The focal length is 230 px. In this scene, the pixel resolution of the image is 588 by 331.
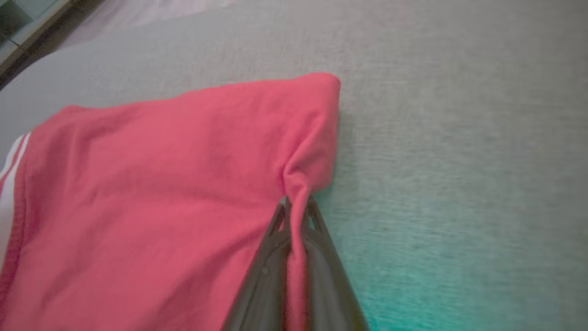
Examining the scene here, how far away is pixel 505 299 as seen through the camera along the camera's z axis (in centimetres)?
8.1

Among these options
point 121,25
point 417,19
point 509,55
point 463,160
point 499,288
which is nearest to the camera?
point 499,288

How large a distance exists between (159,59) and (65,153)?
0.131 meters

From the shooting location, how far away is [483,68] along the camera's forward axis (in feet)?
0.407

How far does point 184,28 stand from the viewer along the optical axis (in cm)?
24.1

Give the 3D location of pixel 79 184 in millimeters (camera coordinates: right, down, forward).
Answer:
(-128, 0, 130)

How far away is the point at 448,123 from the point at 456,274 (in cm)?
7.3

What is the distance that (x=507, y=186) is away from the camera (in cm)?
9.5

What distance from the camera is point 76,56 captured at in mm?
296

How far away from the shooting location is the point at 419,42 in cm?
14.4

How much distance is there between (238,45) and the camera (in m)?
0.192

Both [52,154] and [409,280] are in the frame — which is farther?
[52,154]

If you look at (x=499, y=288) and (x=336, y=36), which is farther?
(x=336, y=36)

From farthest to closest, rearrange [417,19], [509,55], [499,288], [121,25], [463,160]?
[121,25] > [417,19] > [509,55] > [463,160] > [499,288]

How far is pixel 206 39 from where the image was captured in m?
0.214

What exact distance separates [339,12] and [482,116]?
5.54 inches

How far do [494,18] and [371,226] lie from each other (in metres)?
0.168

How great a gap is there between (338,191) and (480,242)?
6.1 centimetres

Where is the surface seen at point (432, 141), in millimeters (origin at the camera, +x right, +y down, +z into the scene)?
(68, -21, 111)

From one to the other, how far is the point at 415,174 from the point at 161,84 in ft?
0.682

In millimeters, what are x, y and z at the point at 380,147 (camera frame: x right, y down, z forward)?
(44, -19, 116)

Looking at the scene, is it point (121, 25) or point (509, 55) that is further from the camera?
point (121, 25)

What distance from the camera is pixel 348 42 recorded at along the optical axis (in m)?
0.158
